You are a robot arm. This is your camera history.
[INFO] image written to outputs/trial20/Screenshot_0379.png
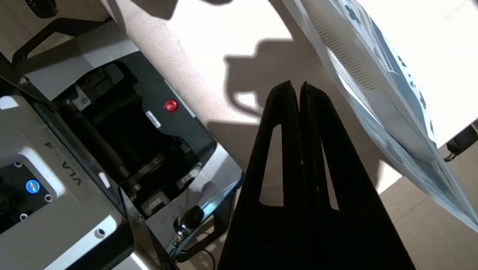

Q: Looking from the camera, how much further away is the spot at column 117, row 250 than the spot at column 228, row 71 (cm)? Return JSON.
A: {"result_cm": 19.3}
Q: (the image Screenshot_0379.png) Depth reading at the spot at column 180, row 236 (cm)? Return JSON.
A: {"result_cm": 57.0}
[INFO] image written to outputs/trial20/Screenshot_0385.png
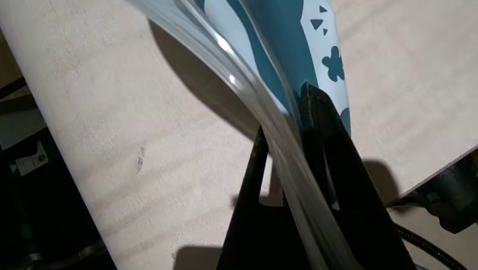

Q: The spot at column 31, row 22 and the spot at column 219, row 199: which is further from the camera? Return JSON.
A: {"result": "spot at column 31, row 22"}
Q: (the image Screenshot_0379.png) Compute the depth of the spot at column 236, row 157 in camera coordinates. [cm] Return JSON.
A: {"result_cm": 29.7}
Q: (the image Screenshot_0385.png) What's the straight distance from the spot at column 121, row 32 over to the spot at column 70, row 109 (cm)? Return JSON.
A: {"result_cm": 4.2}
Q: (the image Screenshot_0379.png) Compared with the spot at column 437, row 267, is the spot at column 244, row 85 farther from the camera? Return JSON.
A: {"result": false}
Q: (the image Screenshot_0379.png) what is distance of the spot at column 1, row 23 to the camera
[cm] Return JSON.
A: {"result_cm": 109.7}
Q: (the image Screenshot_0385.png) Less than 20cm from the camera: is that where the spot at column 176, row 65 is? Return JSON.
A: {"result": true}
